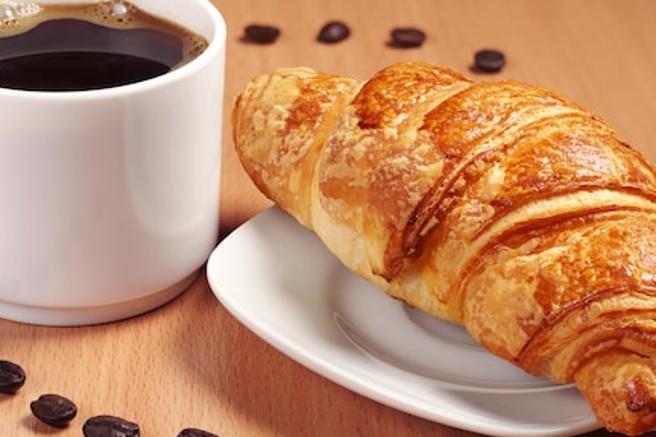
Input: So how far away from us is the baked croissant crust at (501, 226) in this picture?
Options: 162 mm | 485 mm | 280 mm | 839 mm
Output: 485 mm
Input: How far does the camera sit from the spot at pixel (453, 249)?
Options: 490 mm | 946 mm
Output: 490 mm
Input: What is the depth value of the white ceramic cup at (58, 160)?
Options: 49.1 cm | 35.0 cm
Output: 49.1 cm
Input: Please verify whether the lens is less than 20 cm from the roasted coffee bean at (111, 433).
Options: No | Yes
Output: No
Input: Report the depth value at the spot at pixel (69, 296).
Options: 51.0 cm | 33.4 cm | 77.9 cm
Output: 51.0 cm
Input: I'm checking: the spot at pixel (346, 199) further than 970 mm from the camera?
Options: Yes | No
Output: No
